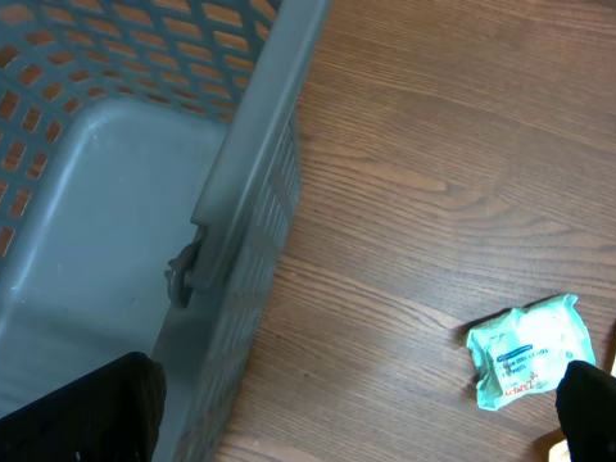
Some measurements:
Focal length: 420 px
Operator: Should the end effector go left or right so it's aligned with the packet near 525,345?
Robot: right
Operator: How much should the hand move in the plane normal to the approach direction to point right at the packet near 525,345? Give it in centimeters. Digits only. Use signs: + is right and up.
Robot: [14.9, -17.9]
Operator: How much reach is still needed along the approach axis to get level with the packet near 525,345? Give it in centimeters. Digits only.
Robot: 21.4
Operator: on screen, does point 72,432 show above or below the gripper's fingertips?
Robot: below
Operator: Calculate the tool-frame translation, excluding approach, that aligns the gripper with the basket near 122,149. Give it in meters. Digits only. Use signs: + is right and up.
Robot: [-0.226, -0.032]
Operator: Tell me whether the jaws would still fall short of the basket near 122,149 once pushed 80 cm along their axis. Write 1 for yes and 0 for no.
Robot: 0
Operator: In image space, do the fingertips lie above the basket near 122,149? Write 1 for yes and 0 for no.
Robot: 0
